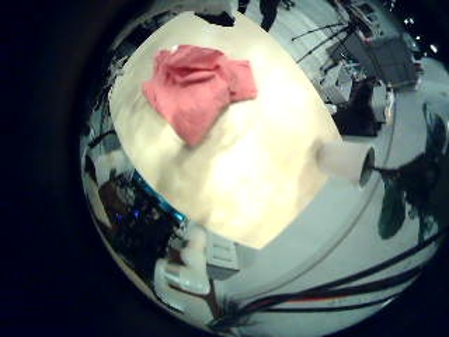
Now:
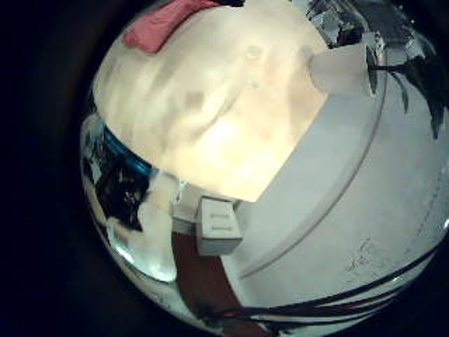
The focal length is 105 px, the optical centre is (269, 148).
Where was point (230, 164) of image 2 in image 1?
[247, 226]
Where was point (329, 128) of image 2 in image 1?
[333, 186]
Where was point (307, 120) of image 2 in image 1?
[310, 196]
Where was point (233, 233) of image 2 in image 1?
[232, 264]
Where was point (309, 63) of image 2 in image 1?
[318, 153]
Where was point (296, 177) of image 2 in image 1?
[297, 228]
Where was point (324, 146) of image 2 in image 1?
[326, 204]
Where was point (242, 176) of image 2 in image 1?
[253, 233]
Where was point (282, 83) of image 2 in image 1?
[293, 174]
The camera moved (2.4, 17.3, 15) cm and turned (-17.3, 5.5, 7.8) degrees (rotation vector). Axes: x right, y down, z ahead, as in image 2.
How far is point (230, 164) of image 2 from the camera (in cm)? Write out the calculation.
In image 1: (247, 226)
Lens distortion: too large to triangulate
Estimated depth ≈ 31.8 cm
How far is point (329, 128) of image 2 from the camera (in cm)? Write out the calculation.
In image 1: (333, 186)
Lens distortion: too large to triangulate
Estimated depth ≈ 80.5 cm
